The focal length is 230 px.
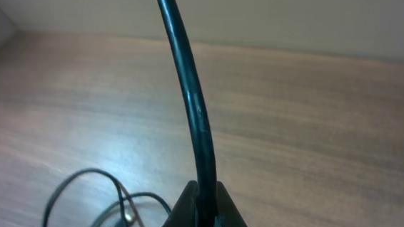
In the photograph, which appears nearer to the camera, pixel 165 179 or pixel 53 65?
pixel 165 179

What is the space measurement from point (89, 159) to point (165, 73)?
0.237 meters

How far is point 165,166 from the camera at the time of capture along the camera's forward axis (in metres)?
0.394

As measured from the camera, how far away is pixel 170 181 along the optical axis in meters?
0.378

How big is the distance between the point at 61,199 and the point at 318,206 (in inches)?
15.94

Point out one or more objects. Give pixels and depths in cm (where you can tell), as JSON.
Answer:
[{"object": "cable", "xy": [190, 93]}, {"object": "knot", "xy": [122, 199], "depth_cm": 37.4}]

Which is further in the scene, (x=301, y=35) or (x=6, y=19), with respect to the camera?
(x=6, y=19)

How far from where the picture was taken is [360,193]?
0.319 m

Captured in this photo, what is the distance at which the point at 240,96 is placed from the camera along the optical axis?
17.80 inches

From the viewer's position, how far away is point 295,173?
35.0 centimetres

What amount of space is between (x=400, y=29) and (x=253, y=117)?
0.299 metres

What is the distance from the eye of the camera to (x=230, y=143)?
0.397m

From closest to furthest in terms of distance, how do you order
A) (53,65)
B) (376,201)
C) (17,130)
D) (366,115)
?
(376,201) → (366,115) → (17,130) → (53,65)

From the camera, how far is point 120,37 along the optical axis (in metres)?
0.641

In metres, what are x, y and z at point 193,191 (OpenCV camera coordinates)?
(-0.003, 0.027, 0.081)

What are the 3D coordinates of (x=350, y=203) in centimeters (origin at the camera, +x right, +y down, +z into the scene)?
(20.5, 12.5, 31.5)

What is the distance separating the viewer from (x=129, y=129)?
0.452 metres

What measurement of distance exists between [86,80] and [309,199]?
1.732ft
